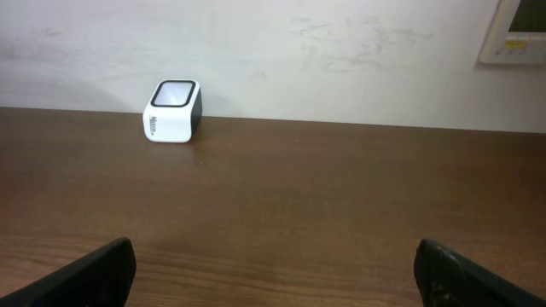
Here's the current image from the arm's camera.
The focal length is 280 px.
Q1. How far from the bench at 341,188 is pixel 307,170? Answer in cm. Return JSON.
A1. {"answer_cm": 6.6}

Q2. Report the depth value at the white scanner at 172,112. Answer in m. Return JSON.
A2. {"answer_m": 0.506}

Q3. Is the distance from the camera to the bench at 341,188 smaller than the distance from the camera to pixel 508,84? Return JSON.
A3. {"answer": true}

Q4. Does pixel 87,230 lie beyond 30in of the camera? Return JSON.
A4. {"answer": false}

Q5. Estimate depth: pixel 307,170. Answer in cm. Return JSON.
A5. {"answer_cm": 45.5}

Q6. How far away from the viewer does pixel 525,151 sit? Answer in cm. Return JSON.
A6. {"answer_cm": 52.3}

